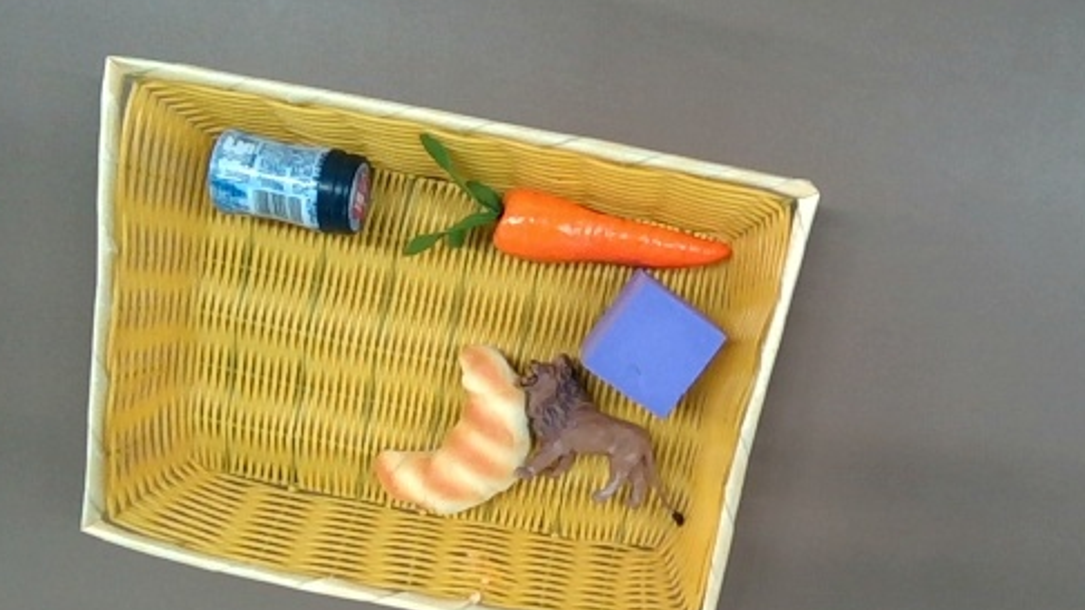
Exceeds 7.5 in in width: the yellow basket at 271,354? Yes or no?
Yes.

depth of the yellow basket at 271,354
Report lengths in inches.
Estimated at 21.8 in.

